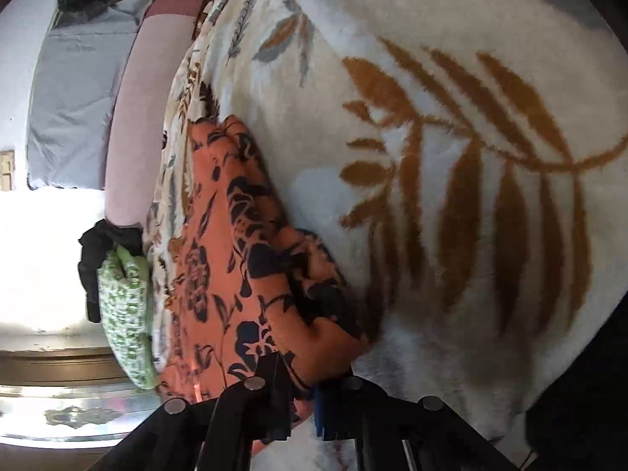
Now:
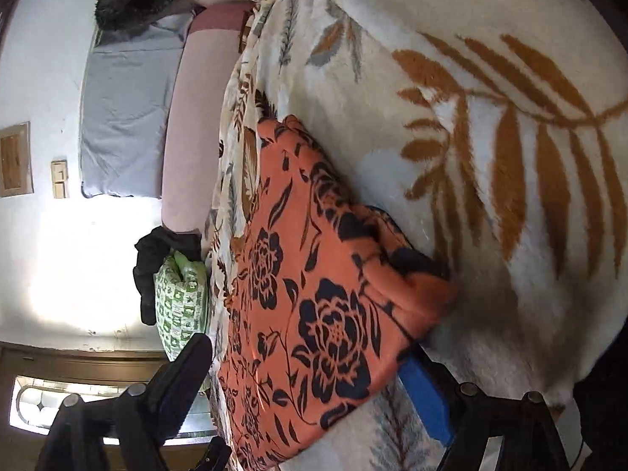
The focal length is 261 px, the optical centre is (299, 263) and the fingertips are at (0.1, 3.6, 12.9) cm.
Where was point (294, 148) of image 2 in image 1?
[222, 158]
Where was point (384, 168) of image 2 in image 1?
[321, 188]
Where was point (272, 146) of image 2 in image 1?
[205, 152]
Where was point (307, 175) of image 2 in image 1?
[226, 191]
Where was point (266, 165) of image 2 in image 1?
[199, 169]
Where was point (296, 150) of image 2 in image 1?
[223, 161]
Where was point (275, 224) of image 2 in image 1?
[203, 237]
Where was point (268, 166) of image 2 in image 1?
[200, 171]
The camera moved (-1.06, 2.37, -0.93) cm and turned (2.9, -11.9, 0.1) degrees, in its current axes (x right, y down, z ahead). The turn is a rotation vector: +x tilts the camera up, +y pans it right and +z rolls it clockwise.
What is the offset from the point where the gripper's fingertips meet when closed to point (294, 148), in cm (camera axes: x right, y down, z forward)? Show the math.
Same point in image 1: (222, 158)
Lens distortion: small
Corrected for the turn = (222, 158) rotated by (-2.9, 11.9, -0.1) degrees = (279, 177)
Disparity in y = 177 − 148 = 29 px
Pixels from centre = 177 − 263 = -86 px
Depth = (focal length × move down − pixels from centre × move ahead) ÷ disparity = (261 × 2.37 − (-86) × (-0.93)) ÷ 29 = (618.57 − 79.98) ÷ 29 = 538.59 ÷ 29 = 18.6 cm
Right of the camera ≈ -0.4 cm
Down from the camera ≈ -8.8 cm
From the fingertips = (right, down, depth) − fingertips = (-0.4, -8.8, 18.6) − (0.1, 3.6, 12.9) = (-0.5, -12.4, 5.7) cm
Is that point where the fingertips would close? no
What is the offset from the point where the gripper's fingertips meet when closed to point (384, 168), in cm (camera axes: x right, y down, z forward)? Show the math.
Same point in image 1: (321, 188)
Lens distortion: too large to triangulate
Estimated depth ≈ 14.2 cm
Right of the camera ≈ 5.0 cm
Down from the camera ≈ -5.6 cm
From the fingertips = (right, down, depth) − fingertips = (5.0, -5.6, 14.2) − (0.1, 3.6, 12.9) = (4.9, -9.2, 1.3) cm
Is that point where the fingertips would close? no
